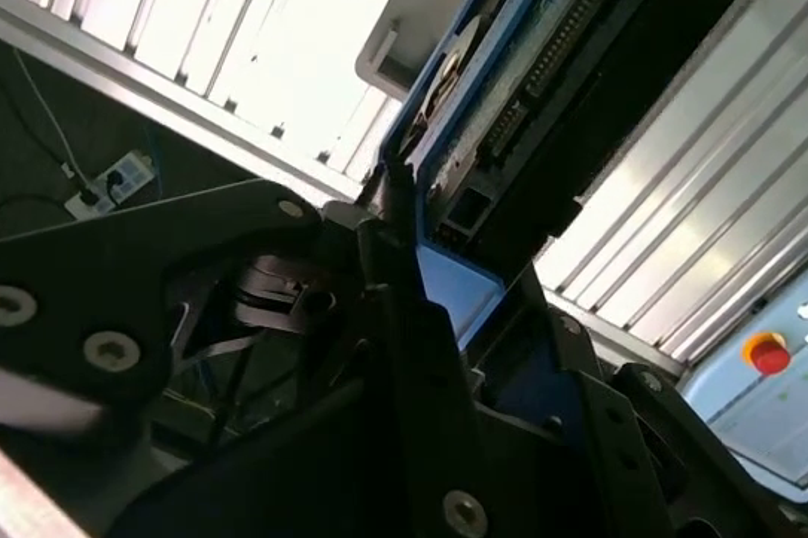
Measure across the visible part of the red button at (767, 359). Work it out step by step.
Physical size: about 2.9 cm
Endpoints: (757, 370), (782, 344)
Apparent size = sqrt((782 - 757)^2 + (370 - 344)^2) = 36 px
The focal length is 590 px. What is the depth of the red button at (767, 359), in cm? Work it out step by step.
Distance from the camera = focal length * physical size / apparent size = 590 * 2.9 / 36 = 47.5 cm
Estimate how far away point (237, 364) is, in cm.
138.3
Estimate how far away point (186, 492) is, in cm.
6.1
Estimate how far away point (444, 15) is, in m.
0.408
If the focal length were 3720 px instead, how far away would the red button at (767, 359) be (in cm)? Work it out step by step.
Distance from the camera = focal length * physical size / apparent size = 3720 * 2.9 / 36 = 299.7 cm
